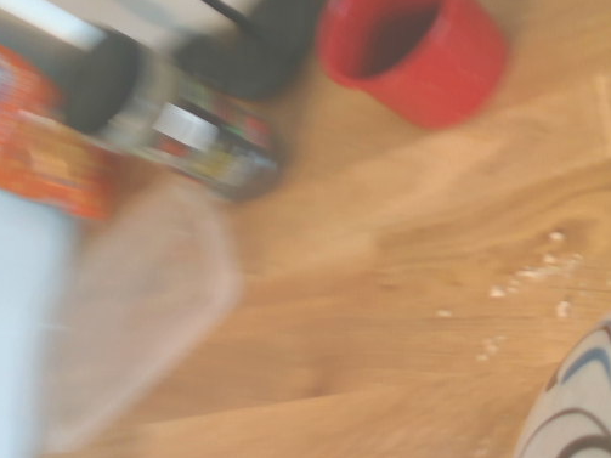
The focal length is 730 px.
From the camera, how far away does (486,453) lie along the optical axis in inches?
14.08

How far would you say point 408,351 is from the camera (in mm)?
402

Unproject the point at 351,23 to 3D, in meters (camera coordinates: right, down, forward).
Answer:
(0.027, -0.120, 0.430)

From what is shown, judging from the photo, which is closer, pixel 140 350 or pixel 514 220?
pixel 514 220

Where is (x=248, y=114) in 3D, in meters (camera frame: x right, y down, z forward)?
(-0.038, -0.076, 0.492)

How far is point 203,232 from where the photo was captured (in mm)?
540

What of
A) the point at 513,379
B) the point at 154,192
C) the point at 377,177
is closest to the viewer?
the point at 513,379

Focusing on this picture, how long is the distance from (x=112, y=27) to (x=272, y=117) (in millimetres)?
195

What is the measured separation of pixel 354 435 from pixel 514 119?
196 millimetres

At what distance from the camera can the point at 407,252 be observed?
42.4 cm

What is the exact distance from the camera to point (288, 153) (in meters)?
0.516

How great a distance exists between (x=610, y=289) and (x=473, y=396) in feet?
0.278

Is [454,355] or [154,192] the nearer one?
[454,355]

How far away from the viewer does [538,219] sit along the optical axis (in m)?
0.379

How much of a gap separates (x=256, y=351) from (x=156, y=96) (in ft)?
0.561

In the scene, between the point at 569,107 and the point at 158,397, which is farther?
the point at 158,397

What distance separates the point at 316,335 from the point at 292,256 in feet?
0.198

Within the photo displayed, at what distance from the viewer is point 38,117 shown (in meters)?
0.612

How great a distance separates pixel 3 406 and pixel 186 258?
210 millimetres

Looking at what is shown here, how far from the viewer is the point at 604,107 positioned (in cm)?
37.4

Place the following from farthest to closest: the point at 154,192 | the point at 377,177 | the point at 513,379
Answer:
1. the point at 154,192
2. the point at 377,177
3. the point at 513,379

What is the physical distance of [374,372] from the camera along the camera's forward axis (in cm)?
41.2

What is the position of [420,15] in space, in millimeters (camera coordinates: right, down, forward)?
(68, -126, 434)
